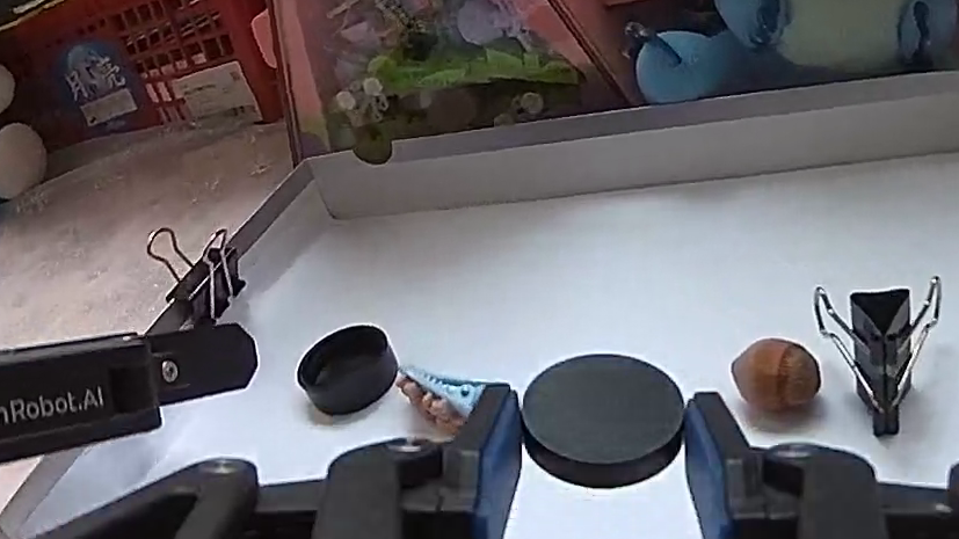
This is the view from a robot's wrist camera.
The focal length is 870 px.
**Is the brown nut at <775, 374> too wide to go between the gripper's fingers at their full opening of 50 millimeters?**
No.

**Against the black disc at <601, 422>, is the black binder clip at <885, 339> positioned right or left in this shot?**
Right.

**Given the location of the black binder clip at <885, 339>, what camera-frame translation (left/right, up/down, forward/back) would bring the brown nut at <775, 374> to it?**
24 millimeters to the right / 12 millimeters up / 19 millimeters back.

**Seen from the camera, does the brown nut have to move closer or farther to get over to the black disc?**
Closer.

